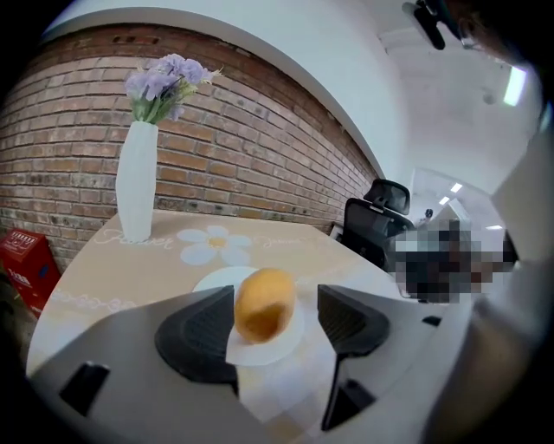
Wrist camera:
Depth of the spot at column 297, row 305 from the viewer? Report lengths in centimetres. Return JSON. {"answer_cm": 19.1}
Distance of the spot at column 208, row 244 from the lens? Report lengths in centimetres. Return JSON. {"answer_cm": 26.7}
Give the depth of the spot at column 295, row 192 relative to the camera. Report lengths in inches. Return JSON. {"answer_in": 30.8}
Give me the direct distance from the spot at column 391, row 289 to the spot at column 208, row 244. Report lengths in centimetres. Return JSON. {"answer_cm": 52.9}
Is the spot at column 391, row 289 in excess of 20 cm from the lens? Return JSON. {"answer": true}
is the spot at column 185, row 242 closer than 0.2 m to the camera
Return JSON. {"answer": false}
